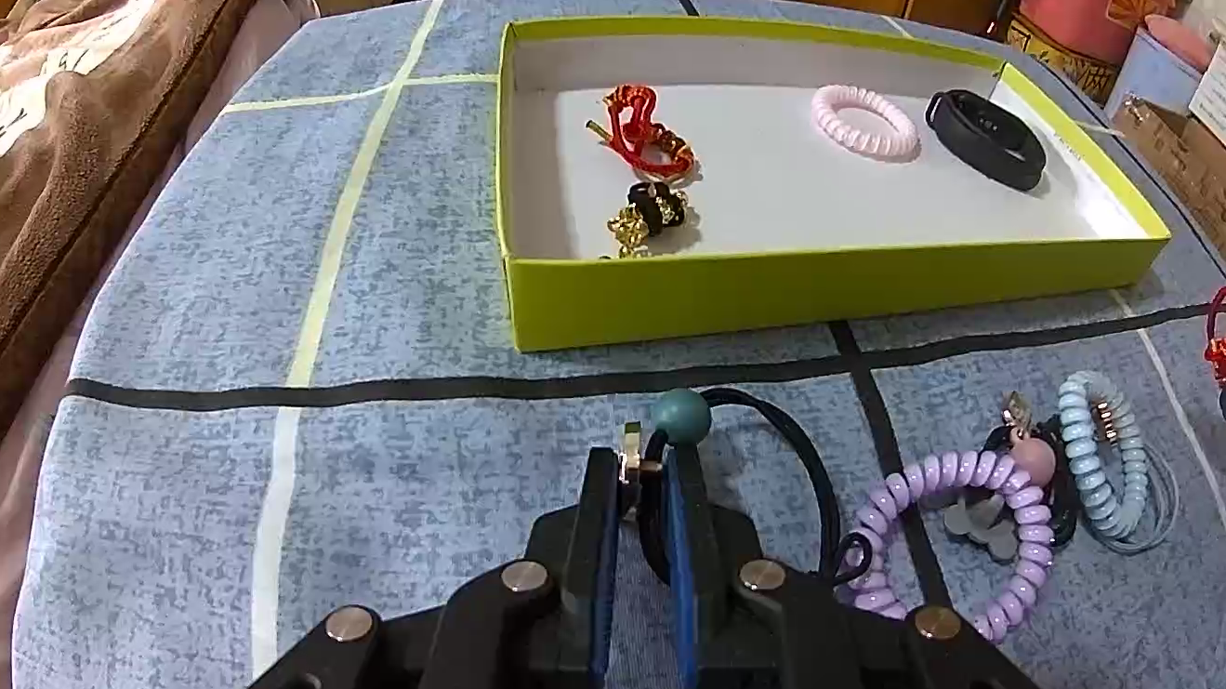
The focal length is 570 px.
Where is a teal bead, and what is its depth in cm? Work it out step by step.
Location: (681, 413)
Endpoints: (662, 395), (703, 438)
Apparent size = sqrt((703 - 662)^2 + (438 - 395)^2) = 59 px
True size: about 1.3 cm
Depth = focal length * true size / apparent size = 570 * 1.3 / 59 = 12.6 cm
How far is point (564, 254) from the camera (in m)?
0.171
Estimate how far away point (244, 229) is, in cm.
17.1
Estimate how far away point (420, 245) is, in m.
0.172
